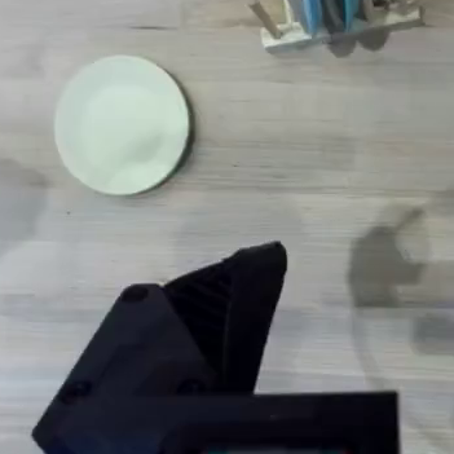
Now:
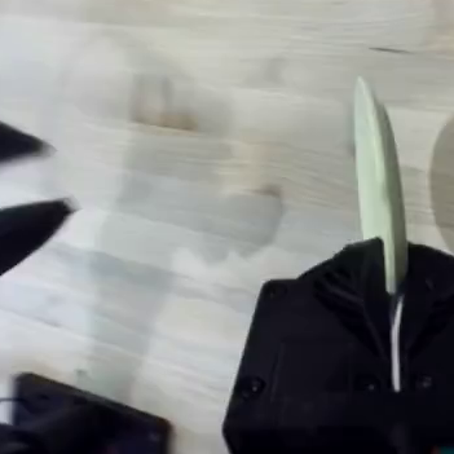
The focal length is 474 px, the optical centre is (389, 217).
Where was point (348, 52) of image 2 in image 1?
[109, 33]
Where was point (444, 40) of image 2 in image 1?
[201, 14]
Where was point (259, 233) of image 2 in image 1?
[34, 231]
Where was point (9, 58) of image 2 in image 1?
out of view
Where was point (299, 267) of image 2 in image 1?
[83, 258]
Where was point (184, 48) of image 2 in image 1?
out of view
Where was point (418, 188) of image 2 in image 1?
[196, 157]
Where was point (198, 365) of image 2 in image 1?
out of view
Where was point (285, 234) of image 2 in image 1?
[63, 227]
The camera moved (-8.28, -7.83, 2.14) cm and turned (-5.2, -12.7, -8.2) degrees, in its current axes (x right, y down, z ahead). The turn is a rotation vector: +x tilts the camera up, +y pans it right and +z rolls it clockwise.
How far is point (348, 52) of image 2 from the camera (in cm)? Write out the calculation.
Same point in image 1: (109, 33)
Lens distortion: small
With the camera's turn undone = (109, 33) rotated by (5.2, 12.7, 8.2) degrees = (257, -28)
Disparity in x = 257 − 348 = -91 px
Pixels from centre = 257 − 389 = -132 px
Depth = (focal length × move right − pixels from centre × move ahead) ÷ disparity = (474 × (-8.28) − (-132) × 2.14) ÷ (-91) = (-3924.72 − (-282.48)) ÷ (-91) = -3642.24 ÷ (-91) = 40.0 cm
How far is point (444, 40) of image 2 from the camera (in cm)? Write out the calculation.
Same point in image 1: (201, 14)
Lens distortion: small
With the camera's turn undone = (201, 14) rotated by (5.2, 12.7, 8.2) degrees = (341, -44)
Disparity in x = 341 − 444 = -103 px
Pixels from centre = 341 − 389 = -48 px
Depth = (focal length × move right − pixels from centre × move ahead) ÷ disparity = (474 × (-8.28) − (-48) × 2.14) ÷ (-103) = (-3924.72 − (-102.72)) ÷ (-103) = -3822 ÷ (-103) = 37.1 cm
